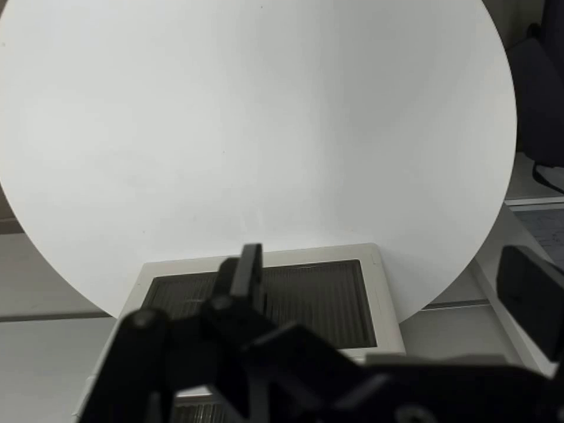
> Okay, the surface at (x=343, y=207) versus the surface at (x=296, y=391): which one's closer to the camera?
That would be the surface at (x=296, y=391).
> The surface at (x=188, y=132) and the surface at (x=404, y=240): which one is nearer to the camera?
I'd say the surface at (x=188, y=132).
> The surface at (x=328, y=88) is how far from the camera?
The surface at (x=328, y=88) sits about 60.6 cm away.
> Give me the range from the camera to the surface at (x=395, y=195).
Approximately 70.4 cm.
